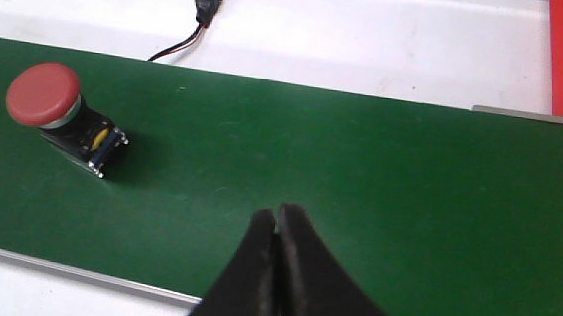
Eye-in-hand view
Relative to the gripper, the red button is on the left.
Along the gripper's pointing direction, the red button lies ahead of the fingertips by 0.134 m.
